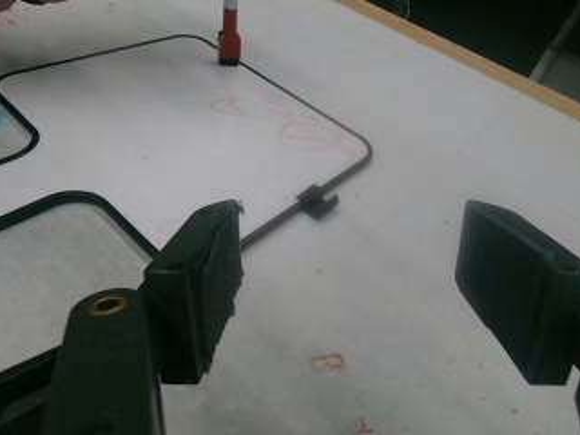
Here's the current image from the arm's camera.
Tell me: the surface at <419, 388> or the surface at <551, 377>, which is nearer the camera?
I'd say the surface at <551, 377>.

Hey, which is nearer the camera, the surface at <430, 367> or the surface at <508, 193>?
The surface at <430, 367> is nearer the lens.

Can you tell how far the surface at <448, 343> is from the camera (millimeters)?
Roughly 177 millimeters from the viewpoint.

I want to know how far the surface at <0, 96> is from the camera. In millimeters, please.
Somewhere near 252 millimeters.

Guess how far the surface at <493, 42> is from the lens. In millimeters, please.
I'd say 1490 millimeters.

